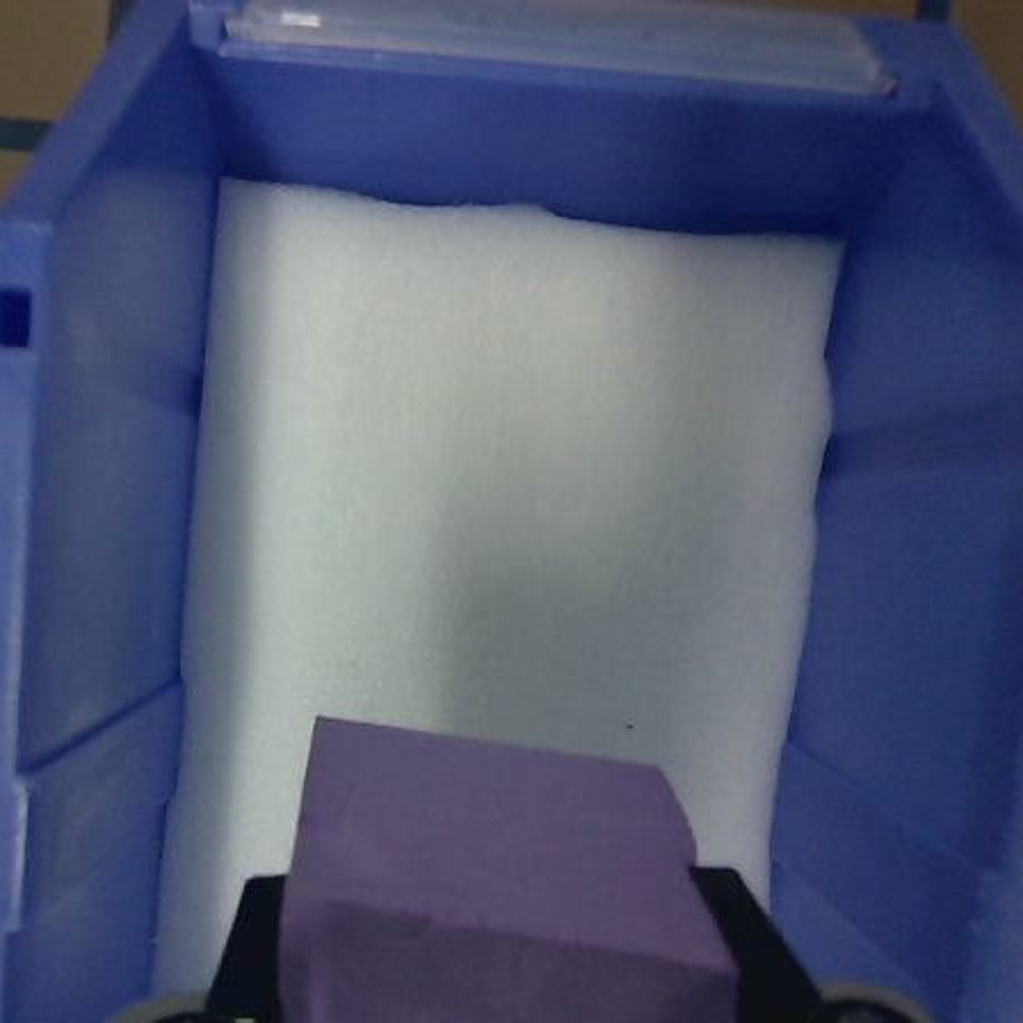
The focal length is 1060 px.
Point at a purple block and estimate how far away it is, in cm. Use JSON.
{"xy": [560, 980], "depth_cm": 12.9}
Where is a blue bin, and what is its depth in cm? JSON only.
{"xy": [971, 501], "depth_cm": 21.4}
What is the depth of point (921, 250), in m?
0.24
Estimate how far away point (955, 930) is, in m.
0.20
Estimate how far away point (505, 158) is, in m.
0.27
